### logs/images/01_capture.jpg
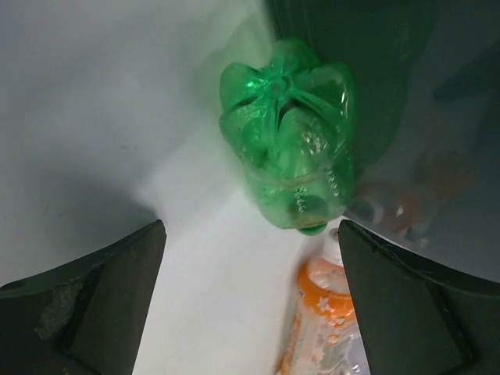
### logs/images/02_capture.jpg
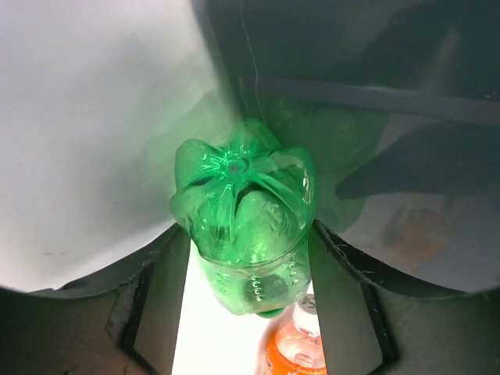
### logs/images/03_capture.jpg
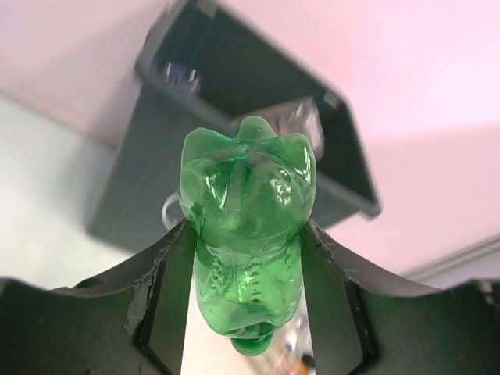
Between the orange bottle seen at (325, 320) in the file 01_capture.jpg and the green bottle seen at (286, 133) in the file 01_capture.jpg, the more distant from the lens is the orange bottle.
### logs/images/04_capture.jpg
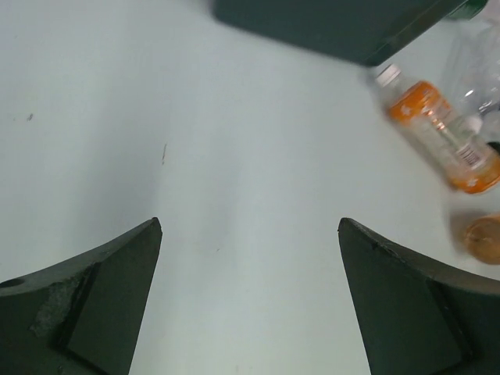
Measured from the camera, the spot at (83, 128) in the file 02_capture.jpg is 108 millimeters away.
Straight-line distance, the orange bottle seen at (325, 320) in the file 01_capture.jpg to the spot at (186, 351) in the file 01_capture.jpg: 142 millimeters.
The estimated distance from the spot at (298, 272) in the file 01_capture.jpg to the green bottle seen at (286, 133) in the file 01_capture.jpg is 222 millimeters.
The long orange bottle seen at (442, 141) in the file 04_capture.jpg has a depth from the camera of 413 millimeters.
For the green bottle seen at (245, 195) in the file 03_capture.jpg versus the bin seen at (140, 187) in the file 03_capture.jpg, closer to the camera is the green bottle.
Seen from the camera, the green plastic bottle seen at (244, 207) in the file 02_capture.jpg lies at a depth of 112 millimeters.
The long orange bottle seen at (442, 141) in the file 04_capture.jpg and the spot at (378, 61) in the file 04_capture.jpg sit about 143 millimeters from each other.
